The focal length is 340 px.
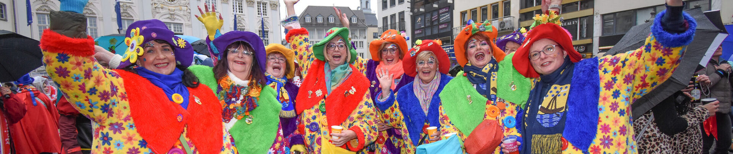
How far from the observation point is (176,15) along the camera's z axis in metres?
26.8

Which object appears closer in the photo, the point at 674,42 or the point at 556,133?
the point at 674,42

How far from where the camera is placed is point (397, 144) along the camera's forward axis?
3.76 m

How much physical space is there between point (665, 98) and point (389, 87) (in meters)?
2.29

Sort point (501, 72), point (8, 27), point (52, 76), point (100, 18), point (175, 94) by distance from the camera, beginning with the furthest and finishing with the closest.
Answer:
point (100, 18) → point (8, 27) → point (501, 72) → point (175, 94) → point (52, 76)

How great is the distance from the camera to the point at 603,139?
2.12 metres

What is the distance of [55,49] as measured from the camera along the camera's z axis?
1566 millimetres

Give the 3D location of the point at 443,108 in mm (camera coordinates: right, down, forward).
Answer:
(661, 269, 2975)

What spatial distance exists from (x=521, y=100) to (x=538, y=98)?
18 cm

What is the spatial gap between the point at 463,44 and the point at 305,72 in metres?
1.72

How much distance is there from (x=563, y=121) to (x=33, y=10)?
29682 millimetres

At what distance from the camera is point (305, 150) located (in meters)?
3.26

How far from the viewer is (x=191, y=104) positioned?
7.48ft

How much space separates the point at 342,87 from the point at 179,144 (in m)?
1.44

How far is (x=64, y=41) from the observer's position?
1.56 m

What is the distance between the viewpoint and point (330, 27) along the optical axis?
53812 mm

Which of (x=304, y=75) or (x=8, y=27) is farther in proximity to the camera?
(x=8, y=27)

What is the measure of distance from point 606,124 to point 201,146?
254 centimetres

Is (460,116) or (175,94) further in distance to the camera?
(460,116)

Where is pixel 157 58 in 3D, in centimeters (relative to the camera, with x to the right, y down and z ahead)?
(-137, -12, 226)

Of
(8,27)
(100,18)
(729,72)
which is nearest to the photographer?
(729,72)

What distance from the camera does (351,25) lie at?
52062mm

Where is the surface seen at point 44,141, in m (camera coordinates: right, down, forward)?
(-4.45, 0.89, 4.77)
